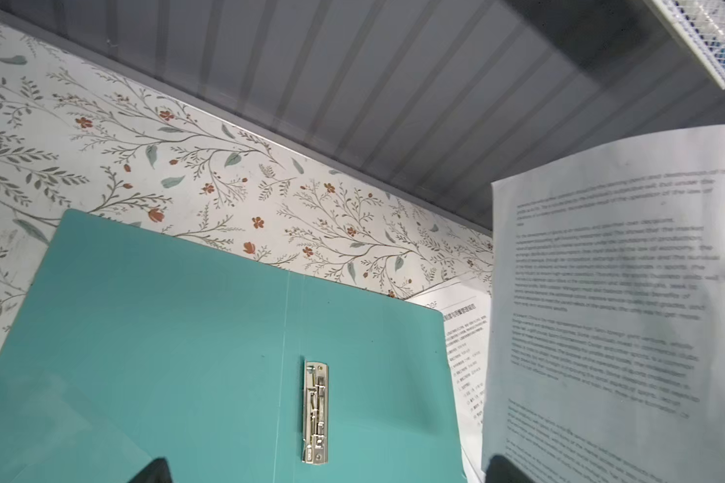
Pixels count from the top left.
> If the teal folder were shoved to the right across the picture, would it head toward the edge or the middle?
The middle
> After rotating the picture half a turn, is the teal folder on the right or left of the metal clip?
Right
